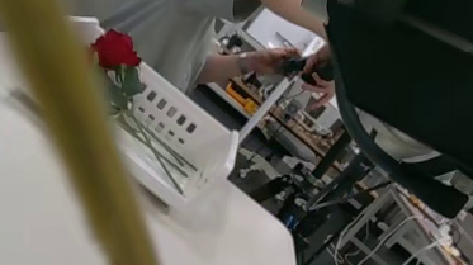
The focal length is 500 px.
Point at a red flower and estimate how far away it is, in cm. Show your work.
Location: (110, 50)
Edges: (98, 60), (132, 43)
Span in the image = √((132 - 98)² + (60 - 43)²) = 38 px
Actual span ≈ 6.6 cm
Distance = focal length · actual span / span in the image = 500 · 6.6 / 38 = 86.8 cm
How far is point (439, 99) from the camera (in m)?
0.096
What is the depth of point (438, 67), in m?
0.095
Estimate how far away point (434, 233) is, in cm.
293.0
